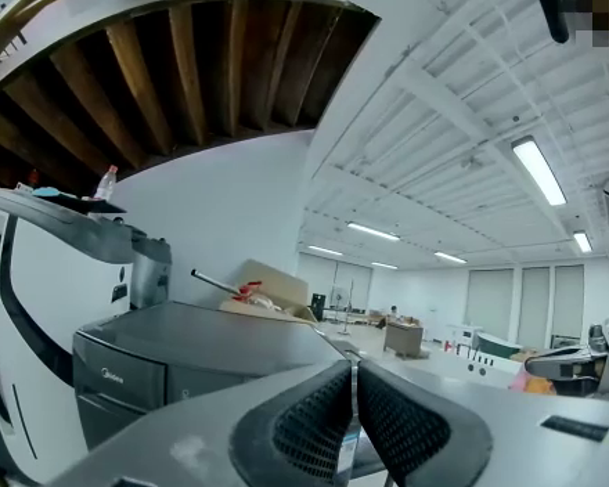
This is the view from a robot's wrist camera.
What is the distance between the camera and the spot at pixel (173, 204)?
~1.58 meters
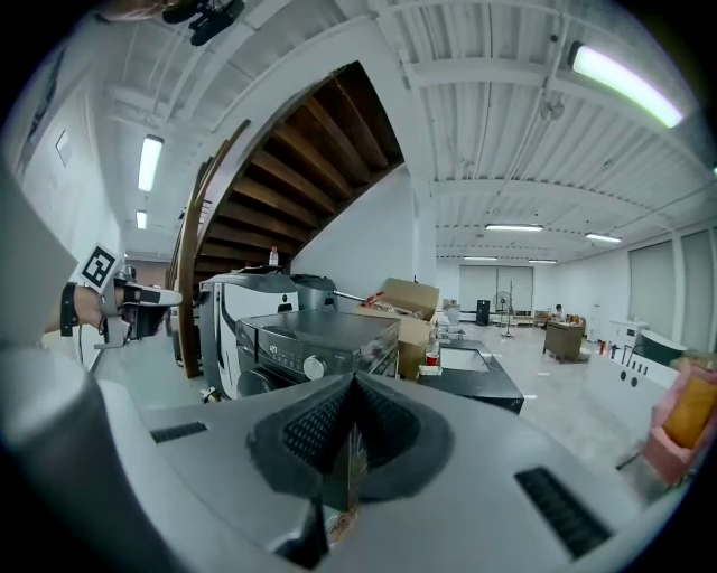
What is the distance between the camera and the spot at pixel (502, 276)?
~3.88 meters
